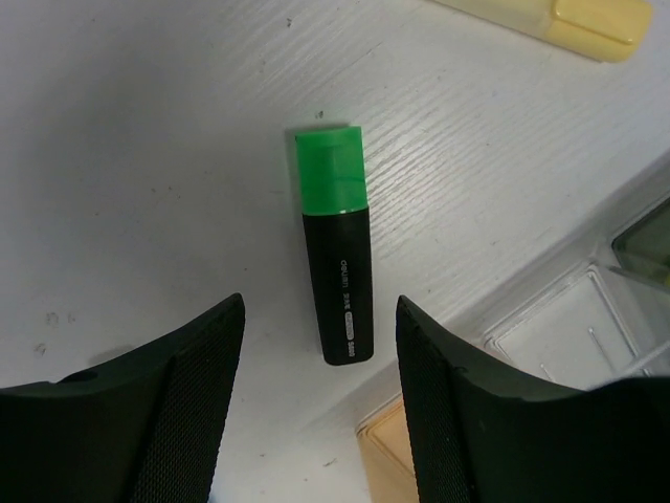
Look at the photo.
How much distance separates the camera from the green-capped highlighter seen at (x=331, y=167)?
15.7 centimetres
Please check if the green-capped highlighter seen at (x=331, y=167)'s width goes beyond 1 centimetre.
Yes
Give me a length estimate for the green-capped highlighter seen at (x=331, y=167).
10.3 centimetres
